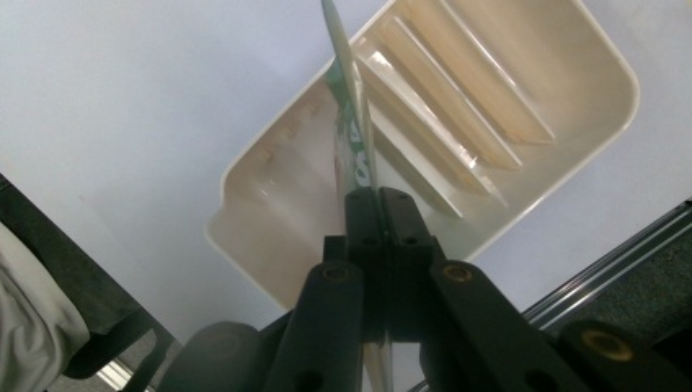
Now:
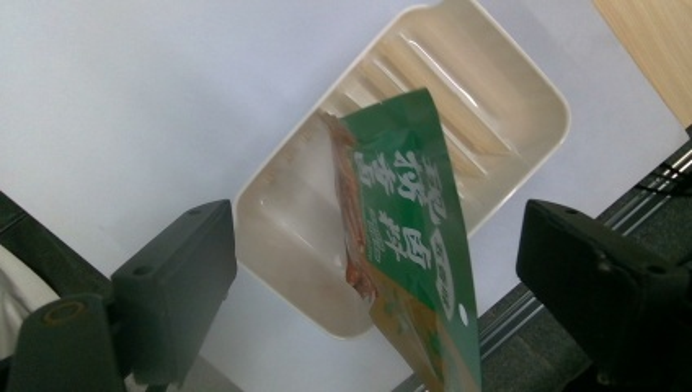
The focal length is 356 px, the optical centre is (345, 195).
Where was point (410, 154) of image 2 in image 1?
moved
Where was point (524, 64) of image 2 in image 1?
[584, 27]
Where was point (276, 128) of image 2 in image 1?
[278, 98]
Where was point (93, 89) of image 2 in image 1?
[77, 41]
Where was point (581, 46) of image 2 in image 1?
[650, 19]
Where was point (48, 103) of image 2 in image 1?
[26, 55]
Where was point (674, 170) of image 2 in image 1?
out of view
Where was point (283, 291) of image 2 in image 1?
[268, 285]
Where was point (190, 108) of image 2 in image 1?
[182, 70]
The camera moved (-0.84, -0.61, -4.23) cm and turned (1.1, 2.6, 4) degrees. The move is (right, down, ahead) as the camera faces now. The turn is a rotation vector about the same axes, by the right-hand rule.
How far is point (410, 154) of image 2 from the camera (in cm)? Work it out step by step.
In image 1: it moved, so can't triangulate
Depth by eye ≈ 14.6 cm
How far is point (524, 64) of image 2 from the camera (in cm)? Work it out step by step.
In image 1: (584, 27)
Lens distortion: small
Without the rotation = (584, 27) rotated by (-1.1, -2.6, -4) degrees = (548, 25)
Parallax in y = 25 − 64 = -39 px
Pixels from centre = 25 − 195 = -170 px
Depth = (focal length × move down − pixels from centre × move ahead) ÷ parallax = (356 × (-0.61) − (-170) × (-4.23)) ÷ (-39) = (-217.16 − 719.1) ÷ (-39) = -936.26 ÷ (-39) = 24.0 cm
